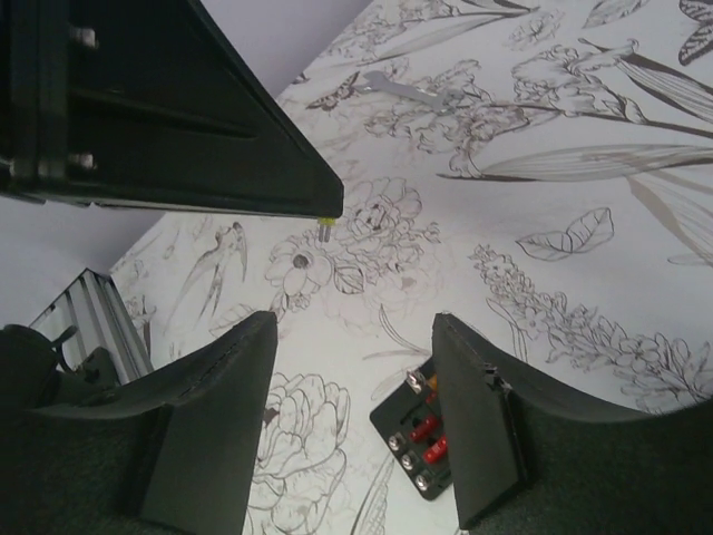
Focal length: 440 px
**For this photo, is the spot at pixel [232, 486] or the spot at pixel [476, 328] closer to the camera?**
spot at pixel [232, 486]

**The spot at pixel [60, 329] vs the spot at pixel [365, 123], which is nearer the lens?**
spot at pixel [365, 123]

**How far does the spot at pixel [423, 253] lie from the point of view of this shot (millimeters)?**
368

**Which one's further back, the spot at pixel [455, 167] or the spot at pixel [216, 289]?**
spot at pixel [216, 289]

**If I drew a straight line from the spot at pixel [455, 167] to the spot at pixel [232, 486], how long would it be (millimeters)?**
363

**Straight-line distance, the spot at pixel [60, 329] to the spot at pixel [365, 123] (millimeters)?**
515

